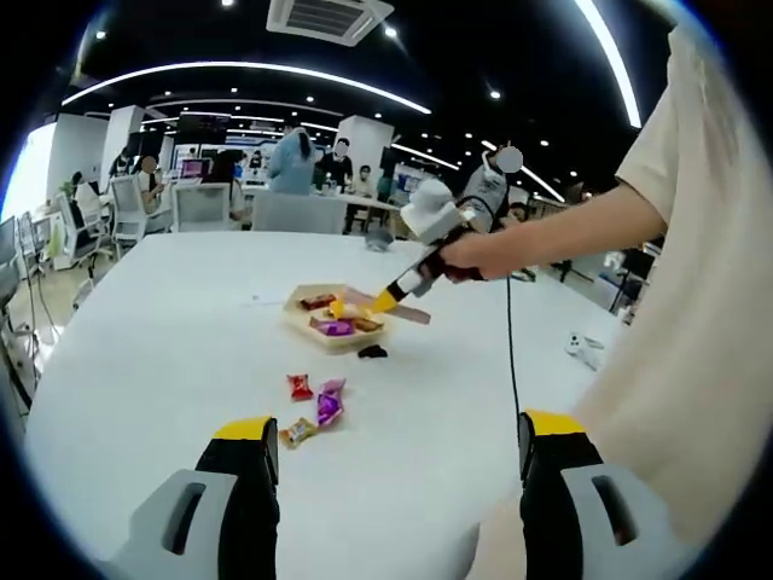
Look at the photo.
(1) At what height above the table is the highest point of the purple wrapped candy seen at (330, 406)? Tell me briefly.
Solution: Its top is 0.023 m up.
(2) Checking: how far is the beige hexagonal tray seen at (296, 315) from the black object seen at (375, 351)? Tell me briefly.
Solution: ~0.162 m
